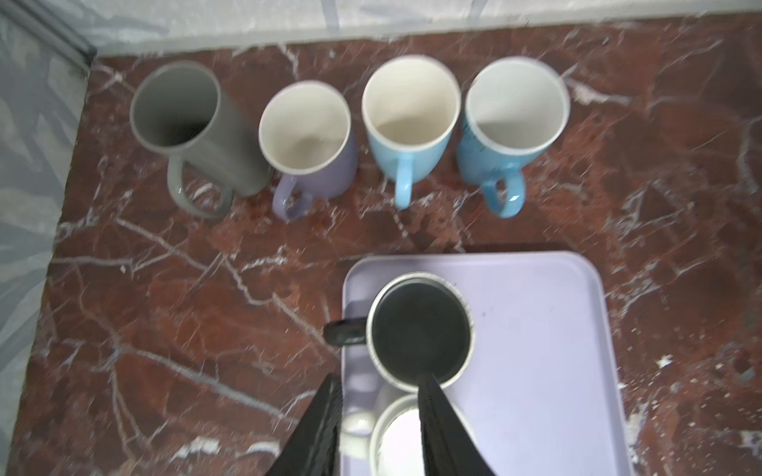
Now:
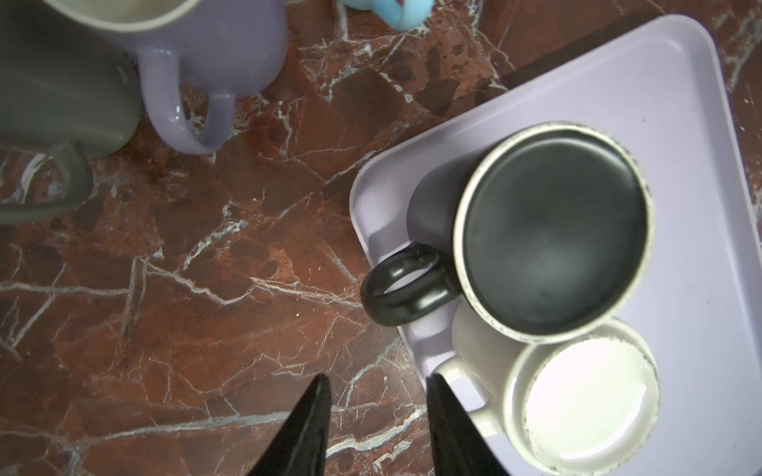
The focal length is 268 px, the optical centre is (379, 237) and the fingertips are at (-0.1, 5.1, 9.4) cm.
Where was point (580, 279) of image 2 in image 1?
[427, 358]
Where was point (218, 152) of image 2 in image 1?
[292, 220]
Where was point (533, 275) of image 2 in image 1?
[404, 346]
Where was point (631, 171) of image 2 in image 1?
[465, 315]
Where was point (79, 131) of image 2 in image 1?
[237, 185]
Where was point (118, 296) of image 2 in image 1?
[200, 269]
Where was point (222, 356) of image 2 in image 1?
[231, 334]
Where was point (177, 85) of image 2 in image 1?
[291, 190]
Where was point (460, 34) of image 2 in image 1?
[445, 213]
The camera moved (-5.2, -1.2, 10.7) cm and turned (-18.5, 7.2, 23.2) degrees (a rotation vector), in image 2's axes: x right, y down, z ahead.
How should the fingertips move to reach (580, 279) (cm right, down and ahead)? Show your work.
In image 1: (427, 358)
Lens distortion: small
With the camera's turn undone = (427, 358) rotated by (18.5, -7.2, -23.2) degrees = (414, 246)
Parallax in x = 414 - 580 = -166 px
Pixels from centre = 414 - 379 = 35 px
Depth = (focal length · move right - pixels from centre · move ahead) / parallax = (268 · (-5.2) - 35 · 10.7) / (-166) = (-1393.6 - 374.5) / (-166) = -1768.1 / (-166) = 10.7 cm
Right of the camera = (x - centre x) · depth / focal length = (580 - 379) · 10.7 / 268 = 8.0 cm
Down from the camera = (y - centre y) · depth / focal length = (279 - 237) · 10.7 / 268 = 1.7 cm
Offset = (right, down, depth) - fingertips = (8.0, 1.7, 10.7) - (-0.1, 5.1, 9.4) = (8.1, -3.4, 1.3) cm
Between the fingers? no
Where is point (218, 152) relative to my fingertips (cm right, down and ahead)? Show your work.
In image 1: (292, 220)
Lens distortion: small, but non-square pixels can throw off triangulation
Depth by eye ≈ 18.4 cm
Right of the camera ≈ -11.1 cm
Down from the camera ≈ -5.4 cm
Offset = (right, down, depth) - fingertips = (-11.1, -5.4, 18.4) - (-0.1, 5.1, 9.4) = (-11.0, -10.5, 9.0) cm
Between the fingers? no
